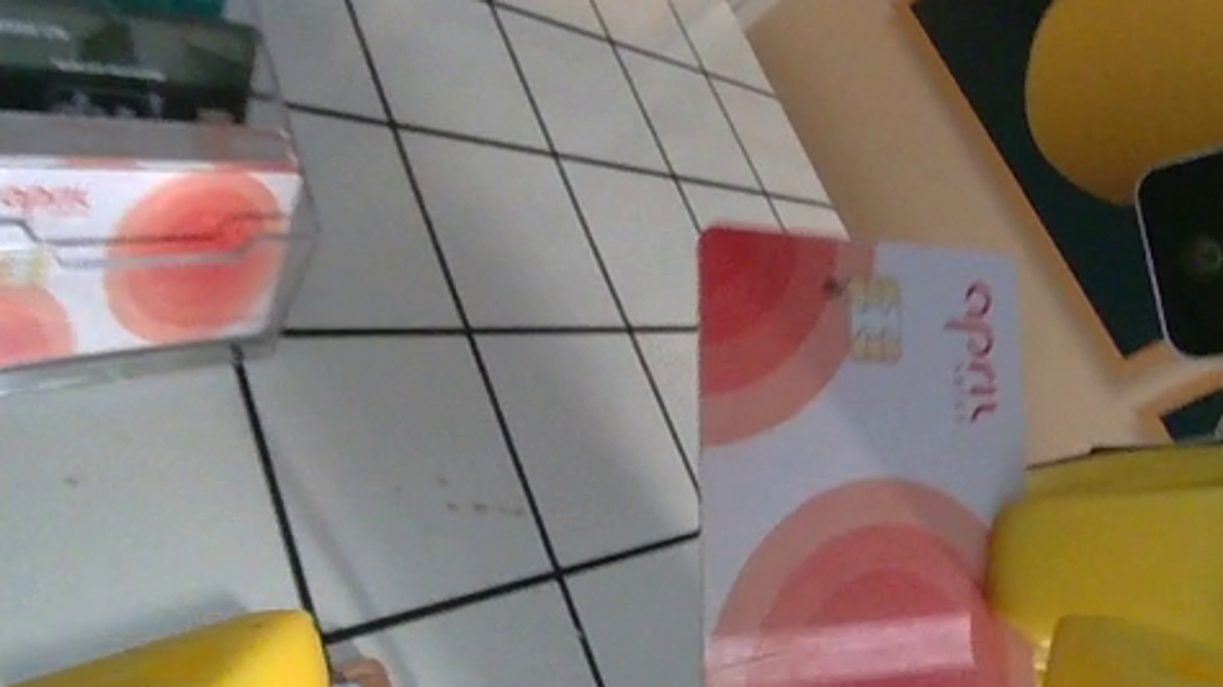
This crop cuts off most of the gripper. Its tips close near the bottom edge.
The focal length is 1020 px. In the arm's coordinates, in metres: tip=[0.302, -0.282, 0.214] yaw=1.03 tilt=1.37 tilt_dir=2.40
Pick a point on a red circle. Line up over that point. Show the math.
Red circle: pixel (212, 222)
Spot straight below the gripper: below the picture
Gap right in the picture ≈ -0.029 m
Gap up in the picture ≈ 0.177 m
Picture right, in the arm's axes = (cos(yaw), sin(yaw)) = (cos(1.03), sin(1.03)) = (0.515, 0.857)
Picture up, in the arm's axes = (-sin(yaw), cos(yaw)) = (-0.857, 0.515)
Move = gap right × picture right + gap up × picture up = -0.029 × (0.515, 0.857) + 0.177 × (-0.857, 0.515) = (-0.167, 0.066) m
New position = tip + move = (0.302, -0.282) + (-0.167, 0.066) = (0.135, -0.216) m
Distance to move = √((-0.167)² + 0.066²) = 0.180 m
Already lined up (within 0.02 m)? 0.180 ≥ 0.02, so no
